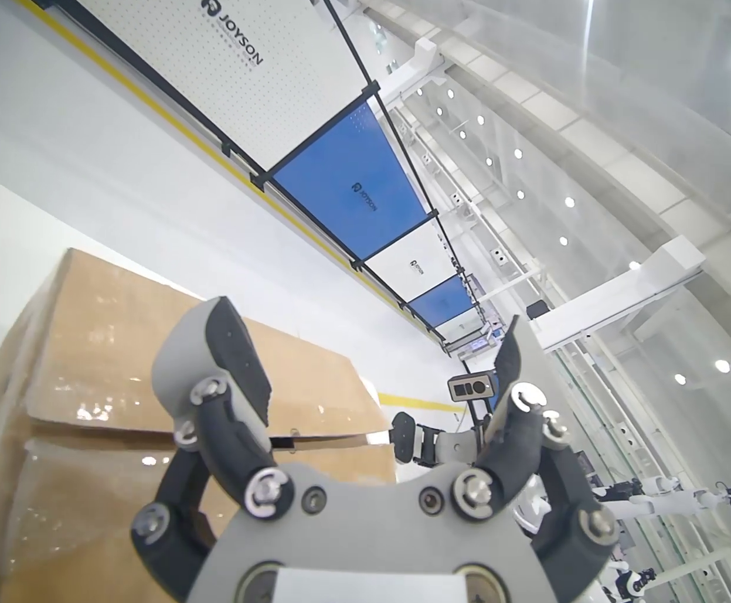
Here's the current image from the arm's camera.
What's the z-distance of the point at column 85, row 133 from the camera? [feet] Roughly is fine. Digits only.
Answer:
4
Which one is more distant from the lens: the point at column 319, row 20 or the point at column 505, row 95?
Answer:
point at column 505, row 95
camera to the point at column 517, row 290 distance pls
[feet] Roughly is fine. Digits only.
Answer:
24
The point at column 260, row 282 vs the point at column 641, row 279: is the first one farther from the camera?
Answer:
nope
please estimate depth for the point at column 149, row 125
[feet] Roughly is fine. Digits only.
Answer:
5
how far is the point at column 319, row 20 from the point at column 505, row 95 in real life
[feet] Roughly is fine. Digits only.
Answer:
25
